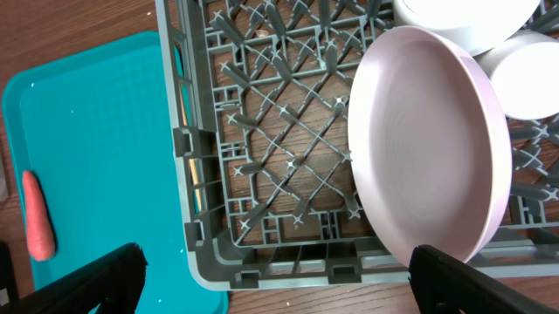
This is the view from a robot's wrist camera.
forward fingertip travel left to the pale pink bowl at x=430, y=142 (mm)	130
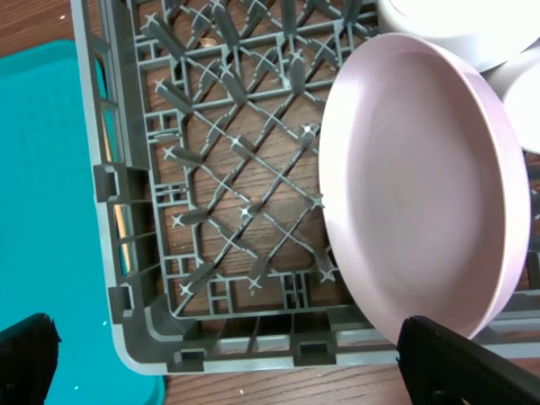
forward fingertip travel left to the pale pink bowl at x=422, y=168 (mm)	133
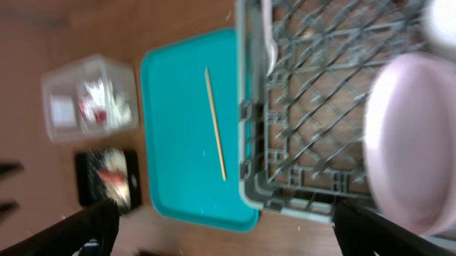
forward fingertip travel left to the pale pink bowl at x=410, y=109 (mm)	169
